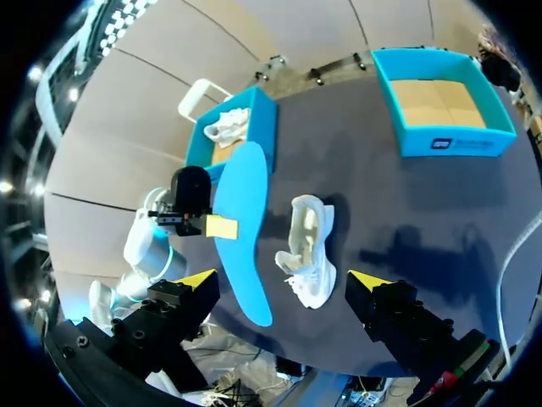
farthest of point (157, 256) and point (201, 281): Point (157, 256)
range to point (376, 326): 0.066 meters
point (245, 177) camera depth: 0.209 meters
